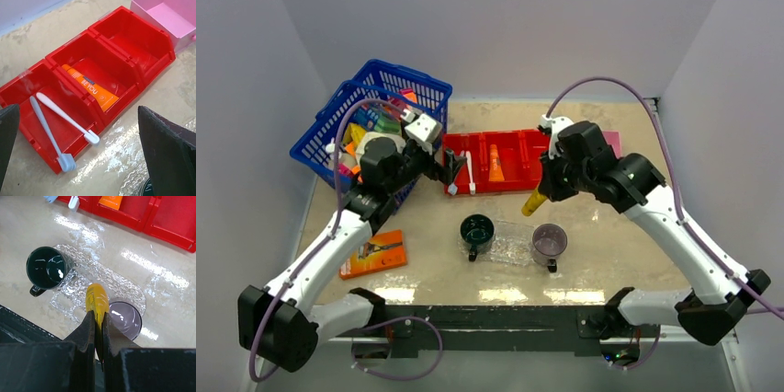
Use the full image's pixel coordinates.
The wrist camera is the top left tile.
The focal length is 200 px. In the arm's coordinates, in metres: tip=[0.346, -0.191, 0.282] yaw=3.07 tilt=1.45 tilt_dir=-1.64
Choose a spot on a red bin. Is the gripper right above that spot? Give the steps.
Red bin: pixel (127, 33)
Spot straight below the gripper: (86, 174)
Error right in the image ≈ 0.110 m
Error up in the image ≈ 0.334 m
Image right, in the arm's axes = (cos(yaw), sin(yaw)) = (cos(3.07), sin(3.07)) = (-0.997, 0.072)
Image up, in the arm's axes = (-sin(yaw), cos(yaw)) = (-0.072, -0.997)
Move = error right * image right + error up * image up = 0.110 * (-0.997, 0.072) + 0.334 * (-0.072, -0.997) = (-0.134, -0.325) m
New position = tip + move = (0.346, -0.191) + (-0.134, -0.325) = (0.212, -0.516) m
Distance to move = sqrt((-0.134)^2 + (-0.325)^2) = 0.352 m
Lined up (within 0.02 m)? 0.352 >= 0.02, so no
